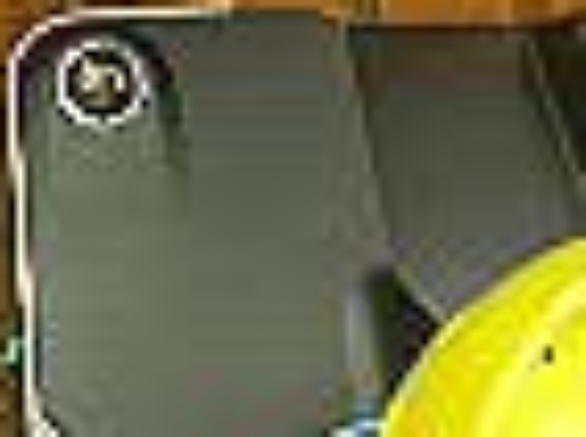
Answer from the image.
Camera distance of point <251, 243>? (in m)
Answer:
0.464 metres
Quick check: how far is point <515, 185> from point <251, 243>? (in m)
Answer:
0.219 metres
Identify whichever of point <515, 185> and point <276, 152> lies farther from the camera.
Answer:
point <515, 185>
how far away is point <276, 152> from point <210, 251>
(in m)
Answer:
0.080 metres
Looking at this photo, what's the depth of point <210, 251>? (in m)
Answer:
0.455 metres
